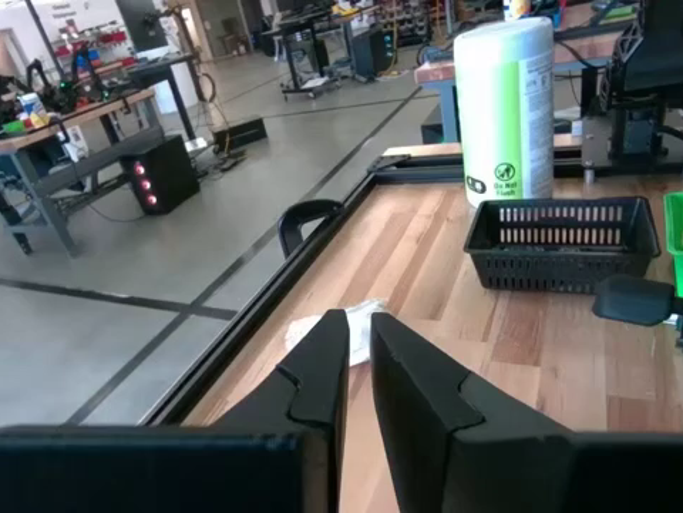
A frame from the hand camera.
(1) From the camera's viewpoint, is the surface at x=579, y=69 closer in than the surface at x=273, y=307? (yes/no)
Solution: No
(2) Checking: how far is the surface at x=356, y=86 from my camera right now?
Solution: 6.13 m
(3) Depth of the surface at x=127, y=156 from the viewer?
Solution: 3.39 m
(4) Checking: how far is the surface at x=579, y=69 from the surface at x=359, y=168?
Solution: 2.11 m
(5) Where along the depth axis is the surface at x=340, y=117, counting from the camera?
Solution: 5.02 m
